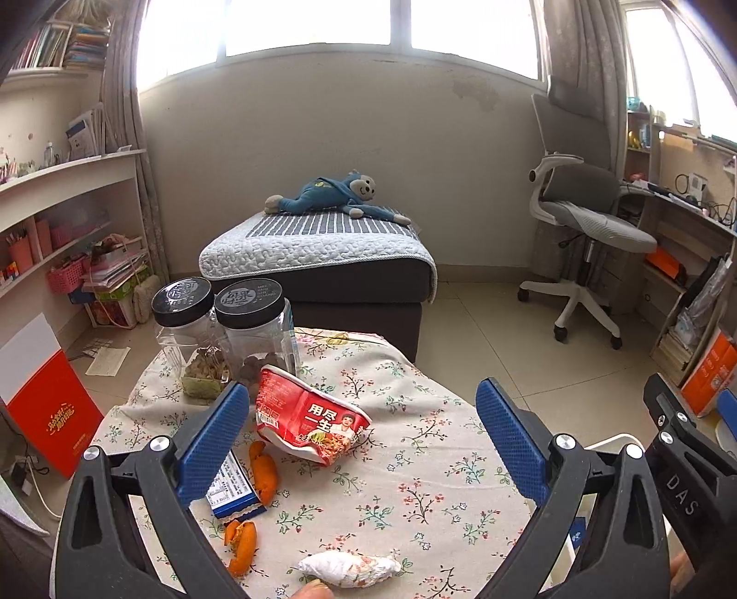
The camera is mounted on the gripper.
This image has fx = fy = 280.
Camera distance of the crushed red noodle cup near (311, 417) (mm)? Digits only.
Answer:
314
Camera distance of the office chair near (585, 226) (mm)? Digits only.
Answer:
721
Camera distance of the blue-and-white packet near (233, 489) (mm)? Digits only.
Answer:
240
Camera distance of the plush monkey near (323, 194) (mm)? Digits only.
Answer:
843
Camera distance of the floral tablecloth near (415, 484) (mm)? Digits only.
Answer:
276
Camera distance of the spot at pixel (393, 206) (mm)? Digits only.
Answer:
1161
